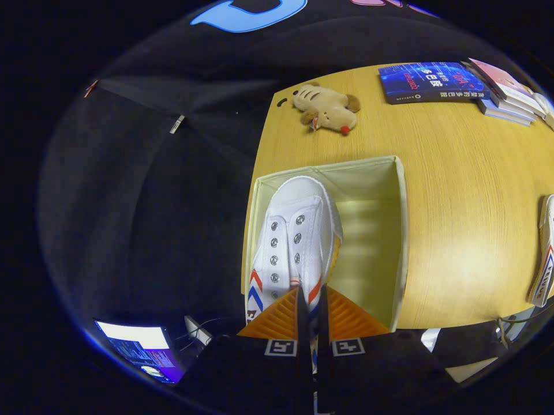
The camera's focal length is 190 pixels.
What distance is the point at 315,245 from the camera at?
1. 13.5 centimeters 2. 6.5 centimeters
1. 13.5 centimeters
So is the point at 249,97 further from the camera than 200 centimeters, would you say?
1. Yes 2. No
2. No
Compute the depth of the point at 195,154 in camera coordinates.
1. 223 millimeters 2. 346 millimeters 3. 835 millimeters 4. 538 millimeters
3. 835 millimeters
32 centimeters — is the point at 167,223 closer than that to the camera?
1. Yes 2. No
2. No
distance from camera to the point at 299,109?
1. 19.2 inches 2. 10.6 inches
1. 19.2 inches
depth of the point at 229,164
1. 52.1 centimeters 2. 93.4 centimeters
2. 93.4 centimeters
